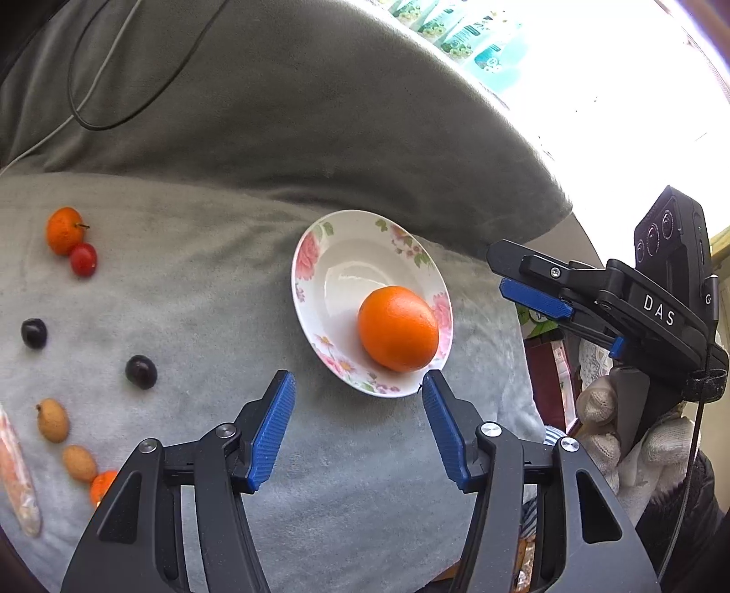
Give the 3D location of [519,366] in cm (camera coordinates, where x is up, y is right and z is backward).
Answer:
(-10.5, 26.4, -40.2)

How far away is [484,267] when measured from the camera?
438 mm

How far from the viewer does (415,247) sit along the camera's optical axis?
298 mm

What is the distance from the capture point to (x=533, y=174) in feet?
0.926

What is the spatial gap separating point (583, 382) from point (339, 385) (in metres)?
1.229

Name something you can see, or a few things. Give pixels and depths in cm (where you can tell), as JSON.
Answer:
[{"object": "cherry tomato", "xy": [83, 259]}, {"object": "wrapped sausage", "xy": [18, 484]}, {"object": "white floral bowl", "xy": [320, 256], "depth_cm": 23.8}, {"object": "large orange", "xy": [398, 328], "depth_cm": 20.4}, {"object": "mandarin", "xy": [64, 231]}]

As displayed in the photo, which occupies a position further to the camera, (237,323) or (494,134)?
(494,134)

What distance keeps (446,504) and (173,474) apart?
27.6 centimetres

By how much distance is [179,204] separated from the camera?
193mm

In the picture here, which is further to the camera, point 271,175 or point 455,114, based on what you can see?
point 271,175

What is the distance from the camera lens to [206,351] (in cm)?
17.6

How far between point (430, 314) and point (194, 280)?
0.191 m

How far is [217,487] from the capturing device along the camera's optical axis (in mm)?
50

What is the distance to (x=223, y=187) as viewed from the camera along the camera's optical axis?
0.791ft

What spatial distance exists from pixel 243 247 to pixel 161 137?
142 millimetres

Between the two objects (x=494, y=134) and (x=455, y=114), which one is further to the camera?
(x=494, y=134)

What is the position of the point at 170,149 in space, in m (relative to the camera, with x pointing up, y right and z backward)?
(0.145, -0.179, -0.191)

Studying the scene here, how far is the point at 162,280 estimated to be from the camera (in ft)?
0.561
